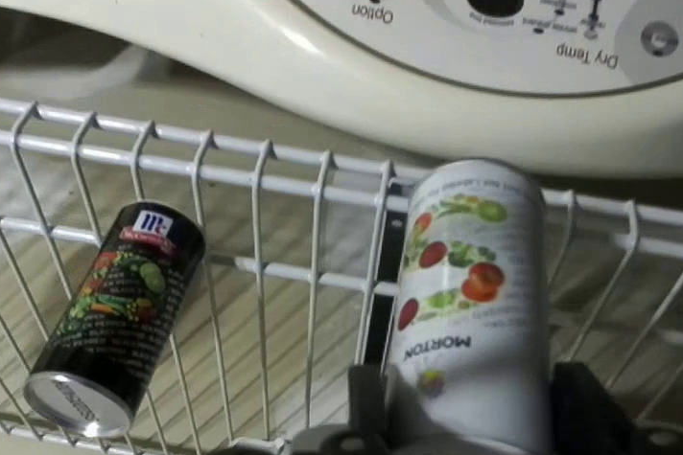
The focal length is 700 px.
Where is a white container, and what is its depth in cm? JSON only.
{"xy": [472, 301], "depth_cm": 16.9}
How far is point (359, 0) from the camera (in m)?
0.42
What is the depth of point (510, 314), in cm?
16.7
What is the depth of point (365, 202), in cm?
28.1
